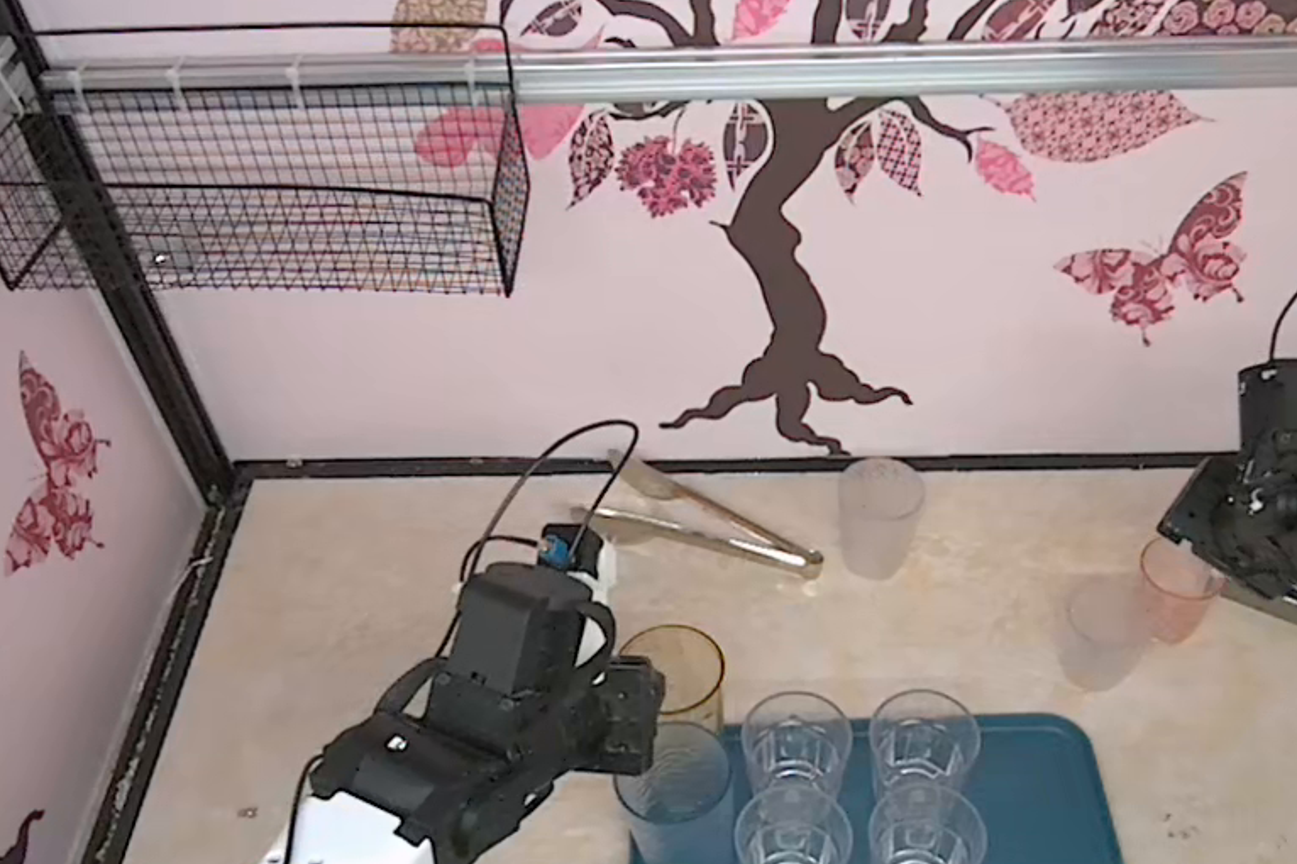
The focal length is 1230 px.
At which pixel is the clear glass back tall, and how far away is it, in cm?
(881, 498), 112.3 cm
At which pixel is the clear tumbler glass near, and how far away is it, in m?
(918, 839), 0.942 m
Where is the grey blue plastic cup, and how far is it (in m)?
(673, 817), 0.926 m
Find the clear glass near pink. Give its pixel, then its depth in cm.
(798, 741), 100.8 cm
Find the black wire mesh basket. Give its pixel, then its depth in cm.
(246, 199), 123.2 cm
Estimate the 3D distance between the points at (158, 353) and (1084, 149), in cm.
83.8
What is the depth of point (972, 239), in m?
1.10
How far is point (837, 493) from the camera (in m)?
1.09
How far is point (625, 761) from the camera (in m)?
0.73
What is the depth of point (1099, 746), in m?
1.03
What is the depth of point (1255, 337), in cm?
120.0
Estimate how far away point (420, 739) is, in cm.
57.9
